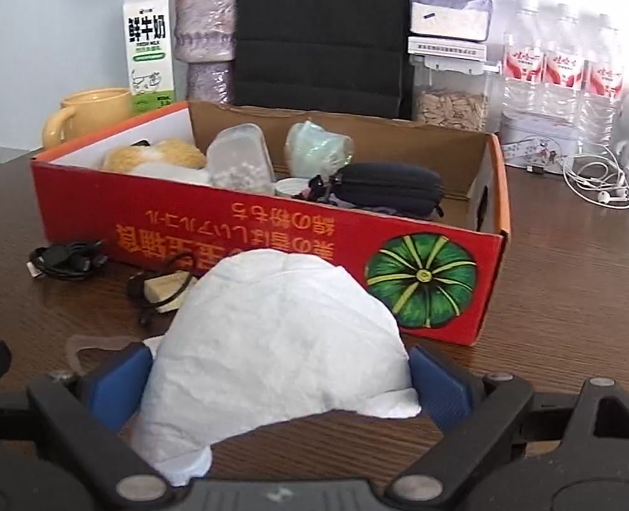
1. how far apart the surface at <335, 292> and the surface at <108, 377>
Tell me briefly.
Around 6.9 centimetres, point to point.
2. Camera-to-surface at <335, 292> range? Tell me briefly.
14.0 centimetres or so.
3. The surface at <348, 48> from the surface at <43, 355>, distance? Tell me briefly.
53.9 centimetres
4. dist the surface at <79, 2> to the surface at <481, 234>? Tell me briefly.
Roughly 101.1 centimetres.
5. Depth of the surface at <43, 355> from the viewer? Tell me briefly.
22.7 centimetres, roughly.
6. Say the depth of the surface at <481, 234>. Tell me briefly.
Its depth is about 21.9 centimetres.
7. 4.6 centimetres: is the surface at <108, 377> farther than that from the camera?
Yes.
